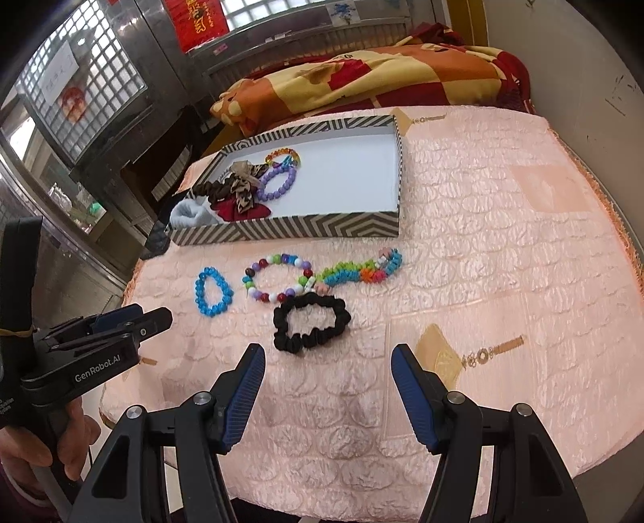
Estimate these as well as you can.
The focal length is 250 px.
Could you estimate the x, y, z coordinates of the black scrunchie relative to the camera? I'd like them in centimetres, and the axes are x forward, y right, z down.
20.1, -0.5, 4.3
